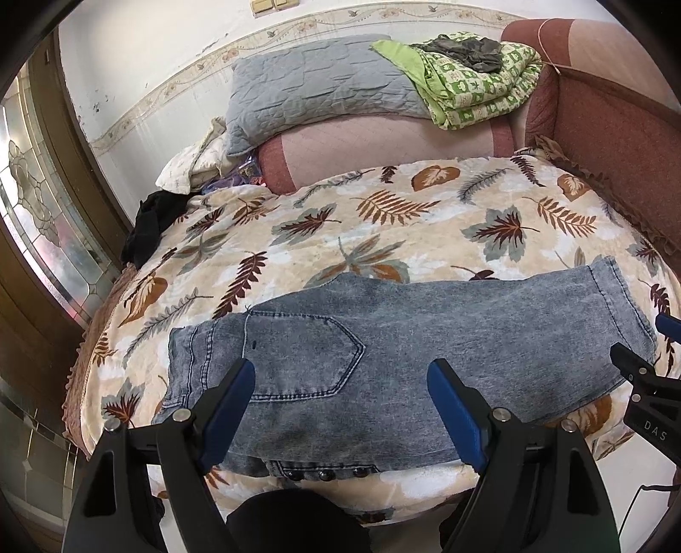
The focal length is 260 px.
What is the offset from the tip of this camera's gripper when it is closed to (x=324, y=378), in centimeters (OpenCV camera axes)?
(-1.5, 5.1, 12.0)

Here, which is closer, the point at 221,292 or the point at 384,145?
the point at 221,292

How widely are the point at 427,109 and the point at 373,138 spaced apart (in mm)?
177

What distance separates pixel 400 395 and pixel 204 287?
15.64 inches

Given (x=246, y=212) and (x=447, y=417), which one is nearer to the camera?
(x=447, y=417)

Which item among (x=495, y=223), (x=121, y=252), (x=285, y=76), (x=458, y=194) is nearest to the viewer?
(x=495, y=223)

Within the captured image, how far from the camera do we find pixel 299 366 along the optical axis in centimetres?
25.7

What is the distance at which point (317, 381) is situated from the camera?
24.9 cm

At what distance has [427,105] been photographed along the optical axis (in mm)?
527

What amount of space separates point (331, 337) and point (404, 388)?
0.09m

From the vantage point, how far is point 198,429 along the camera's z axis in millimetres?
66

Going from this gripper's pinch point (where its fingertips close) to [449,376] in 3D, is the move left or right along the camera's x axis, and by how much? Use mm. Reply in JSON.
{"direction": "right", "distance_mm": 45}

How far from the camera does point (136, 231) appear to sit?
0.63 m

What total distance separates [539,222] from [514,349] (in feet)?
1.00

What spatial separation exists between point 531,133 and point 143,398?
1157 millimetres

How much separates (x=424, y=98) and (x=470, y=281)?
543mm

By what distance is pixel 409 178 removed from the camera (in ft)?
1.92

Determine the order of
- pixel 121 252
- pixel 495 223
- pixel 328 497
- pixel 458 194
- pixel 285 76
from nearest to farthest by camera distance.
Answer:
1. pixel 328 497
2. pixel 495 223
3. pixel 458 194
4. pixel 285 76
5. pixel 121 252

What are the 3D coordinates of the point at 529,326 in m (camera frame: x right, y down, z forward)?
(0.209, 0.037, 0.231)

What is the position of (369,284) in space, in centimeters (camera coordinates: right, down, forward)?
(3.7, -1.0, 32.2)

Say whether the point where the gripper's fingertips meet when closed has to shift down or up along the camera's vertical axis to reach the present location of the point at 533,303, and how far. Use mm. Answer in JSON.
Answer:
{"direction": "up", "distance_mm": 22}

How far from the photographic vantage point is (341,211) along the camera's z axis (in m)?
0.53

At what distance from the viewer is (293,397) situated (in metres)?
0.24

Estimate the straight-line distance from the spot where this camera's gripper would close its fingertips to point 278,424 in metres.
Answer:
0.14

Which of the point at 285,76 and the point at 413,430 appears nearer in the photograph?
the point at 413,430

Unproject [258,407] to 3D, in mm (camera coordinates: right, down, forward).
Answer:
(-79, 113, 230)

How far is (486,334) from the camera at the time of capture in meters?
0.24
